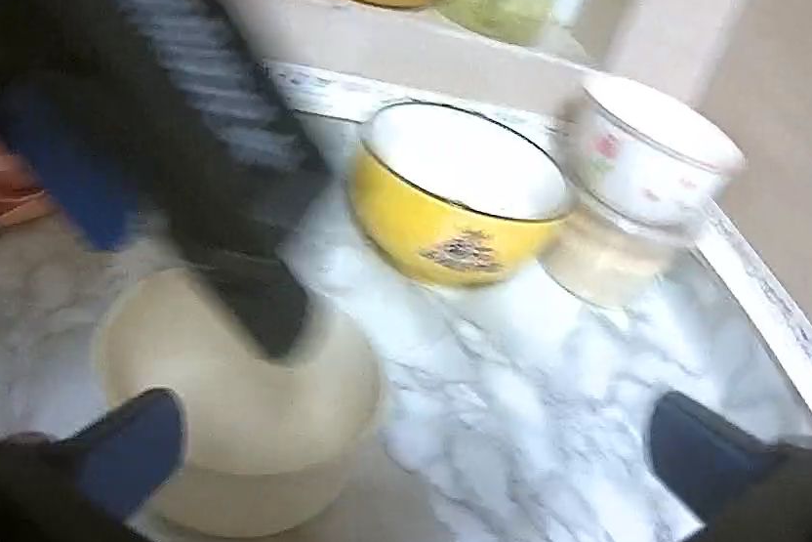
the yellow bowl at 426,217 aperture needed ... 0.116 m
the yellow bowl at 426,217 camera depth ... 0.372 m
